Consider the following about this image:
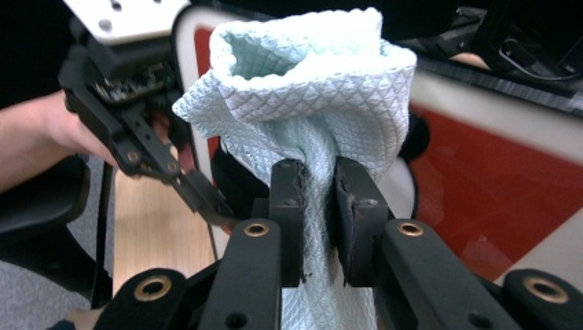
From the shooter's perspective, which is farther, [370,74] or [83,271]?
[83,271]

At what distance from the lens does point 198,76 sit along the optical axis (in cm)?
15.3

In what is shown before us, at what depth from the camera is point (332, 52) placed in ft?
0.26

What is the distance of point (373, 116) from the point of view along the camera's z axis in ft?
0.27

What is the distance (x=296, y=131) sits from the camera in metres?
0.09

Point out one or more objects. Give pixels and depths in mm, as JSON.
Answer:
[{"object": "cloth", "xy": [310, 76], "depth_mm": 75}]

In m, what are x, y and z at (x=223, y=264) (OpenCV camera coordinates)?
(-0.013, 0.020, 0.060)

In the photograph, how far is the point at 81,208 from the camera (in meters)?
0.31

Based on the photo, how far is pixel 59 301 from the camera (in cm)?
98.5

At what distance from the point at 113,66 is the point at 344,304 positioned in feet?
0.54

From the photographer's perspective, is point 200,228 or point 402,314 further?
point 200,228

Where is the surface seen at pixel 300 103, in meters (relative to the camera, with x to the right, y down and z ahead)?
(0.003, -0.016, 0.081)

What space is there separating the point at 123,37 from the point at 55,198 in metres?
0.23

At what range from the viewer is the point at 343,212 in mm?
81

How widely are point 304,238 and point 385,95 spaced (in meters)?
0.04

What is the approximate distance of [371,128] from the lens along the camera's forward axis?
0.09 meters

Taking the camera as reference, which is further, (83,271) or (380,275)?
(83,271)
